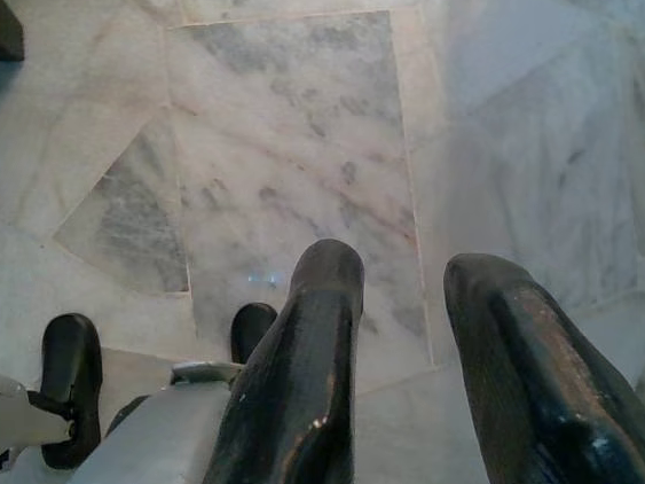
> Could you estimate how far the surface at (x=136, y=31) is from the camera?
63.9 cm
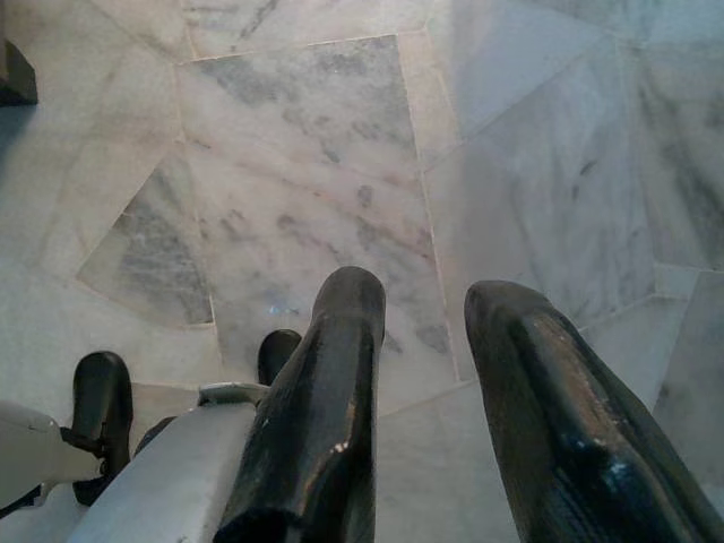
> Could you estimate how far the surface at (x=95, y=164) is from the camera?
62.3 cm
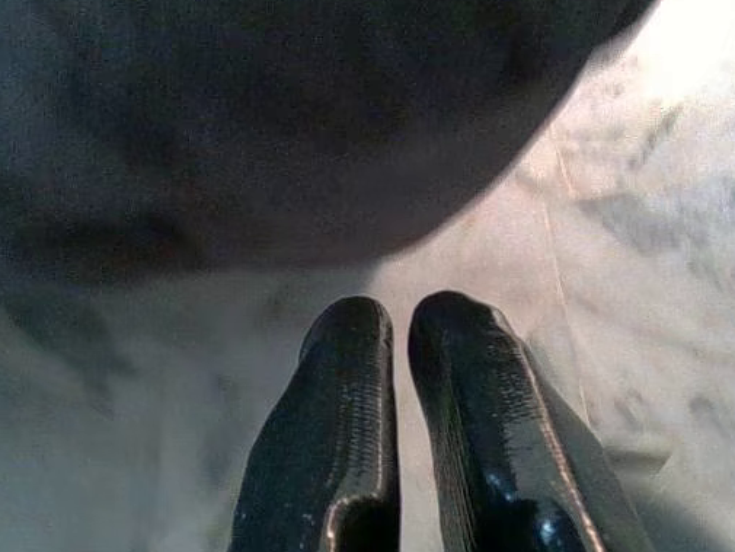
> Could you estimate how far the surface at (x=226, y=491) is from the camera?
63.2 cm
